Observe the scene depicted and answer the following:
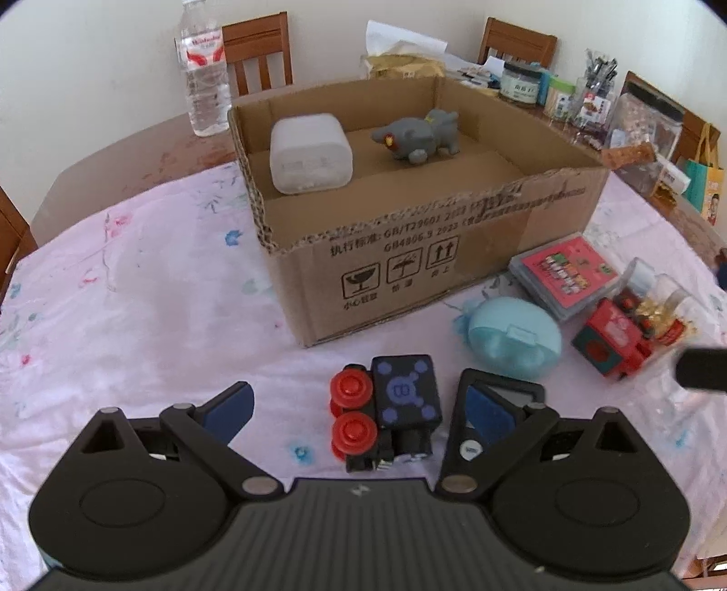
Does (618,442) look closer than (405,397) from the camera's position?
Yes

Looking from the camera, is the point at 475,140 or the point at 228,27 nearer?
the point at 475,140

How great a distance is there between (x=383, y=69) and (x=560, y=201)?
40.3 cm

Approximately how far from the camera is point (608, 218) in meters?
0.28

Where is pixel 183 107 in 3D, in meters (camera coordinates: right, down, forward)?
(-0.619, -0.697, 0.924)

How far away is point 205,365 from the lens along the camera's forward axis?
182 millimetres

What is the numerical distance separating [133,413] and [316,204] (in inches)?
7.50

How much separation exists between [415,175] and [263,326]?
17.8 centimetres

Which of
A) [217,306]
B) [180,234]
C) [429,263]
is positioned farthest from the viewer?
[180,234]

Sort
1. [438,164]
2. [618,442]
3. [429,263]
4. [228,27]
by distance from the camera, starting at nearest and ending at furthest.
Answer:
[618,442]
[429,263]
[438,164]
[228,27]

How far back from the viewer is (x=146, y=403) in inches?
6.42

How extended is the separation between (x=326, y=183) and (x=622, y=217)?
31.6 centimetres

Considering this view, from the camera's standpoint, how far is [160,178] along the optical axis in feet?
1.09

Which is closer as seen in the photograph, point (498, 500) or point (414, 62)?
point (498, 500)

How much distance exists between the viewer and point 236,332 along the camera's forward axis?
197 mm

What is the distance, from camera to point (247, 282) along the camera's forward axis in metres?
0.22

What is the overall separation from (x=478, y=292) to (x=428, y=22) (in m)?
1.45

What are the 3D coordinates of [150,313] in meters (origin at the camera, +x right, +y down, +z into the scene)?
(-0.145, 0.006, 0.203)

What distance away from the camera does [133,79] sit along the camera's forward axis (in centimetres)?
75.0

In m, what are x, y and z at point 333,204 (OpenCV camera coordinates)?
(-0.020, -0.075, 0.245)

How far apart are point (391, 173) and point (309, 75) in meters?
1.11

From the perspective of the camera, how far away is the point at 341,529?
0.05 meters

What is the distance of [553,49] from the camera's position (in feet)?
2.78
